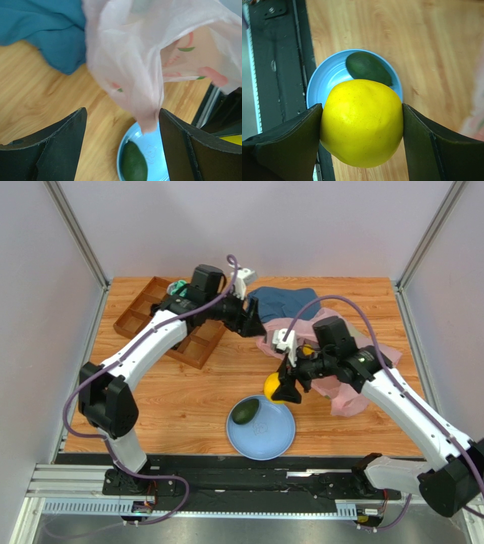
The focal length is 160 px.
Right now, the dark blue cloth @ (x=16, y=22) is 282 millimetres from the gripper tips.
